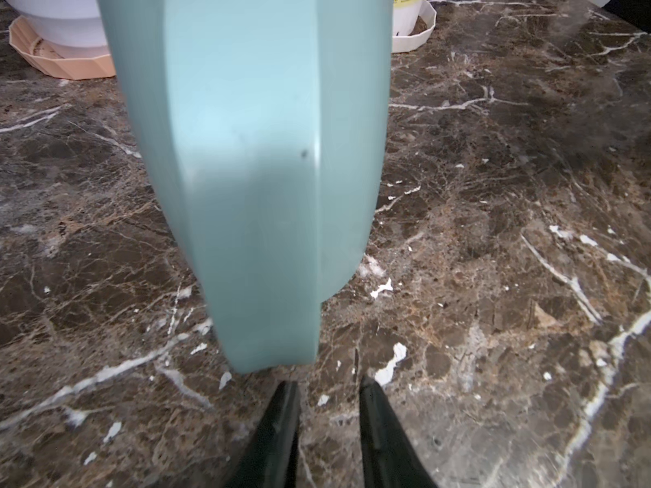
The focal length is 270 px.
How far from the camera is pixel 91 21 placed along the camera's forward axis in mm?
239

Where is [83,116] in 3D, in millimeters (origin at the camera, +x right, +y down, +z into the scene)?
(-216, -108, 245)

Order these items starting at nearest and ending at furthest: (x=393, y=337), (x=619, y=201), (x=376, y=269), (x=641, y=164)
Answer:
(x=393, y=337) → (x=376, y=269) → (x=619, y=201) → (x=641, y=164)

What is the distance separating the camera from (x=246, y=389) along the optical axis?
0.496 feet

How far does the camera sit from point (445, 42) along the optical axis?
367 millimetres

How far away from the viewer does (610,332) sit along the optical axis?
182 mm

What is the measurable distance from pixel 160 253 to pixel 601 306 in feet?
1.008

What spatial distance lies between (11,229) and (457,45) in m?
0.496

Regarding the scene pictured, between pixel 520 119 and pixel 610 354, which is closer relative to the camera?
pixel 610 354

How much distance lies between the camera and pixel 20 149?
0.222 meters

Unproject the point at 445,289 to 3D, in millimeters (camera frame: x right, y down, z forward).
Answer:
(83, 29, 188)

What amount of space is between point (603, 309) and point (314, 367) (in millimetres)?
204

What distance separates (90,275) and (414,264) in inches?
8.39

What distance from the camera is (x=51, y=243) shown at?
184 mm

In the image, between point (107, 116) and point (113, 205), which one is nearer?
point (113, 205)

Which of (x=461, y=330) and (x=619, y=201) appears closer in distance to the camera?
(x=461, y=330)

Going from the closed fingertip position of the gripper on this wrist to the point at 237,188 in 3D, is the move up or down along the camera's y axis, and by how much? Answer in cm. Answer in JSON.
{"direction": "up", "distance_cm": 5.7}

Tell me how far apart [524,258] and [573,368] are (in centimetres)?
7.2

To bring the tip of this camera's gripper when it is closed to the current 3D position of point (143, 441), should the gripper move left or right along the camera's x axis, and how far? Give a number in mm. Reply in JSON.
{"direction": "left", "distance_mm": 90}

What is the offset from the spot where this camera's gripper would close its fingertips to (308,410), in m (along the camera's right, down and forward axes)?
(-0.010, 0.035, 0.052)

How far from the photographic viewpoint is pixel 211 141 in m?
0.044

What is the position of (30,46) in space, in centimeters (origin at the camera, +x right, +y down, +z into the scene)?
(-30.5, -19.2, 28.1)

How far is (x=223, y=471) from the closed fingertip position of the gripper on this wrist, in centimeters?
8.2

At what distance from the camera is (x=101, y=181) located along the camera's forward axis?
212 mm

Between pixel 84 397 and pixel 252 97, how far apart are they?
17.9 centimetres

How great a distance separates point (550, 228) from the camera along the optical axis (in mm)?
221

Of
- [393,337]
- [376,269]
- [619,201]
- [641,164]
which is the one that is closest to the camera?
[393,337]
